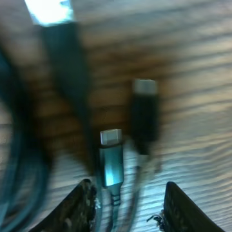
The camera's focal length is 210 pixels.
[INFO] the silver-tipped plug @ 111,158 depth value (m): 0.097
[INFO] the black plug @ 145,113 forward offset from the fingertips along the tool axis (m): 0.017
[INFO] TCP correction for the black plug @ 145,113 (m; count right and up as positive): (0.006, 0.032)
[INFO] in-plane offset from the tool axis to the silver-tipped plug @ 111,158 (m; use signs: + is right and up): (-0.010, 0.012)
